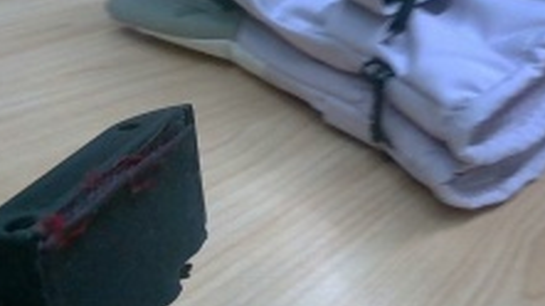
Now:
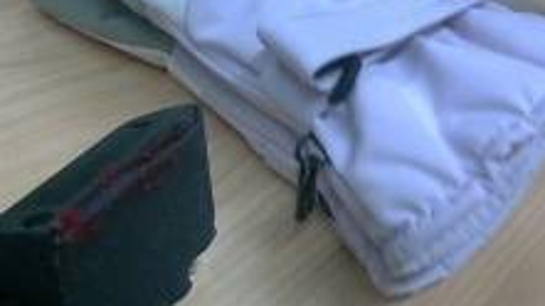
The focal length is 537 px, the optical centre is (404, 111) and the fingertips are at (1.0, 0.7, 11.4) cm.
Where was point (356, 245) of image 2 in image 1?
[420, 160]
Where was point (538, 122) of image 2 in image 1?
out of view
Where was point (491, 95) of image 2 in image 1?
[532, 17]
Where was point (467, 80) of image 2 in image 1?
[510, 11]
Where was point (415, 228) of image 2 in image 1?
[476, 100]
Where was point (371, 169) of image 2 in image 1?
[432, 63]
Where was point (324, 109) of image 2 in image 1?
[386, 37]
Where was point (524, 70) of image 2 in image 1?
out of view
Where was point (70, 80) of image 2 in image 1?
[147, 75]
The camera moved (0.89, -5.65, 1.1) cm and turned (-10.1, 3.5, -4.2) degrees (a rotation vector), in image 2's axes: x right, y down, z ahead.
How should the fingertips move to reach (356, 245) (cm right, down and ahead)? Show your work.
In image 1: (420, 160)
Lens distortion: small
With the camera's turn undone = (420, 160) rotated by (10.1, -3.5, 4.2) degrees = (387, 65)
Disparity in y = 65 - 245 = -180 px
Pixels from centre = 65 - 111 = -46 px
Depth = (focal length * move down - pixels from centre * move ahead) / disparity = (537 * (-5.65) - (-46) * 1.1) / (-180) = (-3034.05 - (-50.6)) / (-180) = -2983.45 / (-180) = 16.6 cm
Right of the camera = (x - centre x) * depth / focal length = (356 - 404) * 16.6 / 537 = -1.5 cm
Down from the camera = (y - centre y) * depth / focal length = (245 - 111) * 16.6 / 537 = 4.1 cm
From the fingertips = (right, down, depth) - fingertips = (-1.5, 4.1, 16.6) - (1.0, 0.7, 11.4) = (-2.5, 3.4, 5.2) cm
Between the fingers? no
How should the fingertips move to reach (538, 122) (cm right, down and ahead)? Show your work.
In image 1: out of view, so can't triangulate
Depth ≈ 15.7 cm
Right of the camera = (x - centre x) * depth / focal length = (538 - 404) * 15.7 / 537 = 3.9 cm
Down from the camera = (y - centre y) * depth / focal length = (122 - 111) * 15.7 / 537 = 0.3 cm
From the fingertips = (right, down, depth) - fingertips = (3.9, 0.3, 15.7) - (1.0, 0.7, 11.4) = (2.9, -0.4, 4.3) cm
Between the fingers? no
